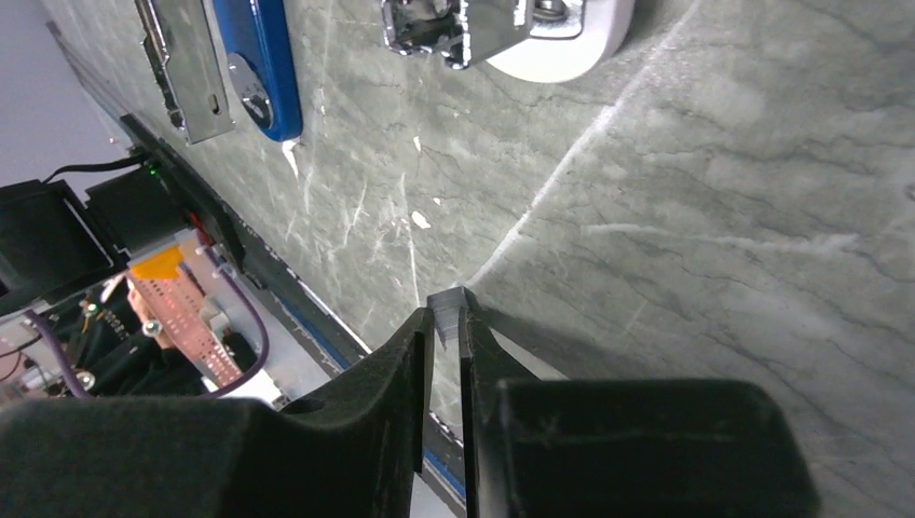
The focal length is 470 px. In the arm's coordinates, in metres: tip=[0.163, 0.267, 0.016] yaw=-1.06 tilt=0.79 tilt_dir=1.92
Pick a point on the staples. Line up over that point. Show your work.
Staples: pixel (450, 303)
Going straight down, the gripper lands at: (468, 299)
Error right in the picture ≈ -0.005 m
Error up in the picture ≈ -0.002 m
Picture right, in the arm's axes = (cos(yaw), sin(yaw)) = (cos(-1.06), sin(-1.06)) = (0.489, -0.872)
Picture up, in the arm's axes = (-sin(yaw), cos(yaw)) = (0.872, 0.489)
Move = error right × picture right + error up × picture up = -0.005 × (0.489, -0.872) + (-0.002) × (0.872, 0.489) = (-0.004, 0.003) m
New position = tip + move = (0.163, 0.267) + (-0.004, 0.003) = (0.159, 0.270) m
Distance to move = √((-0.004)² + 0.003²) = 0.005 m
Already lined up (within 0.02 m)? 0.005 < 0.02, so yes
